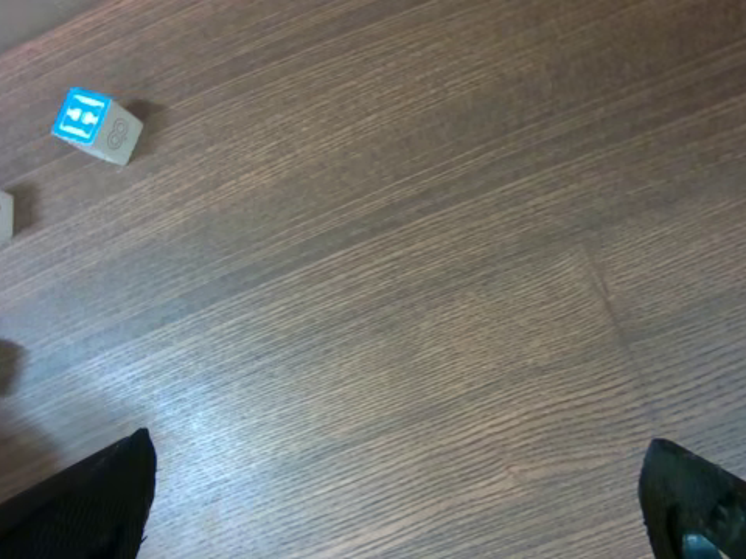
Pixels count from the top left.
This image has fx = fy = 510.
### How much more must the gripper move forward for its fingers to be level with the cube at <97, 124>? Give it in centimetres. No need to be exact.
22

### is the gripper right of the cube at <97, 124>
yes

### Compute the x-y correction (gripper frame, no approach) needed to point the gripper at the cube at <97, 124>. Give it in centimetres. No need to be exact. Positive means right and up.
-17, 3

